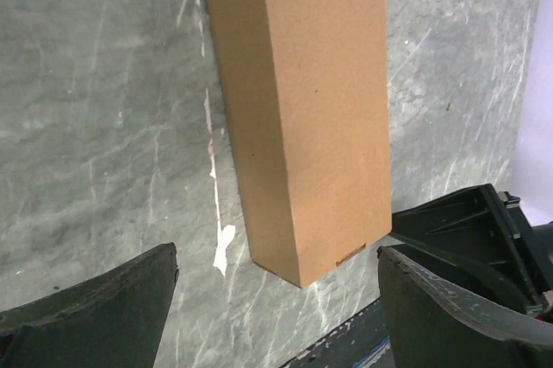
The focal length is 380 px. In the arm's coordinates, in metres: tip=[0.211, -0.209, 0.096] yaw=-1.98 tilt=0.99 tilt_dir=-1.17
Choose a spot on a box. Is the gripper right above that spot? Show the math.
Box: at (301, 45)
Going straight down, the gripper lands at: (167, 214)
Error right in the picture ≈ 0.045 m
Error up in the picture ≈ 0.086 m
Picture right, in the arm's axes = (cos(yaw), sin(yaw)) = (cos(-1.98), sin(-1.98)) = (-0.398, -0.917)
Picture up, in the arm's axes = (-sin(yaw), cos(yaw)) = (0.917, -0.398)
Move = error right × picture right + error up × picture up = 0.045 × (-0.398, -0.917) + 0.086 × (0.917, -0.398) = (0.061, -0.075) m
New position = tip + move = (0.211, -0.209) + (0.061, -0.075) = (0.272, -0.284) m
Distance to move = √(0.061² + (-0.075)²) = 0.097 m
Lined up (within 0.02 m)? 0.097 ≥ 0.02, so no
